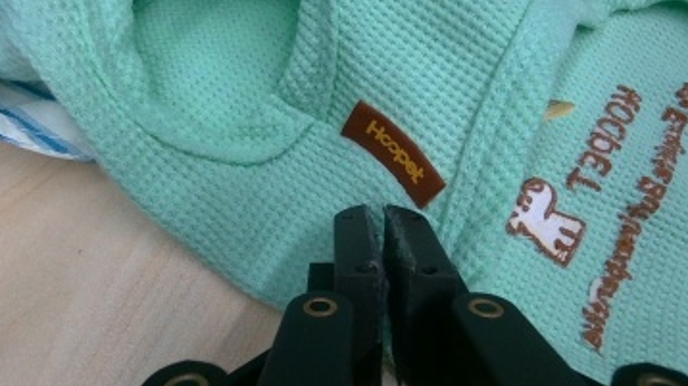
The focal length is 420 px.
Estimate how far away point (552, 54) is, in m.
0.10
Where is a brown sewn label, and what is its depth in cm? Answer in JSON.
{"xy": [369, 129], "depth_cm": 9.9}
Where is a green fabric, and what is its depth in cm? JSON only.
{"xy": [212, 77], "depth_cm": 10.3}
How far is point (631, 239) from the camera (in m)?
0.10
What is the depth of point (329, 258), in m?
0.09
